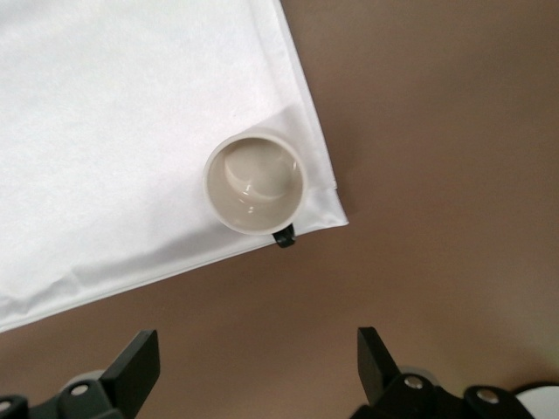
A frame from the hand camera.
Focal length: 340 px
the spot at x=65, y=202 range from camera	40 centimeters
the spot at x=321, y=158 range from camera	37 centimeters
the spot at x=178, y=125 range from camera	37 centimeters
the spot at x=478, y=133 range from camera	37 centimeters
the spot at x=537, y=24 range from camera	33 centimeters
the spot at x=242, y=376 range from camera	49 centimeters
